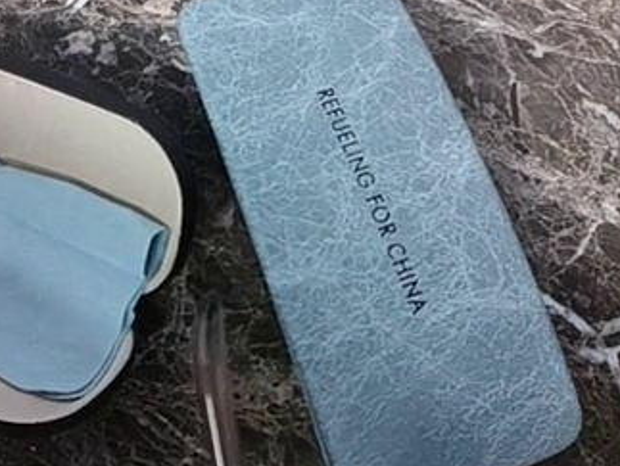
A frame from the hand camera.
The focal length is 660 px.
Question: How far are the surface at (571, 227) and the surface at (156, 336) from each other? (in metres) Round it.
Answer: about 0.14 metres

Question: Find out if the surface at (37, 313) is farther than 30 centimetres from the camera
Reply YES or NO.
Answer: NO

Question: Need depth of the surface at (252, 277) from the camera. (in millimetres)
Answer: about 205 millimetres

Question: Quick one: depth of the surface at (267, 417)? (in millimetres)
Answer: about 192 millimetres

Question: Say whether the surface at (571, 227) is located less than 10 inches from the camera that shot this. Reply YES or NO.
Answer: YES

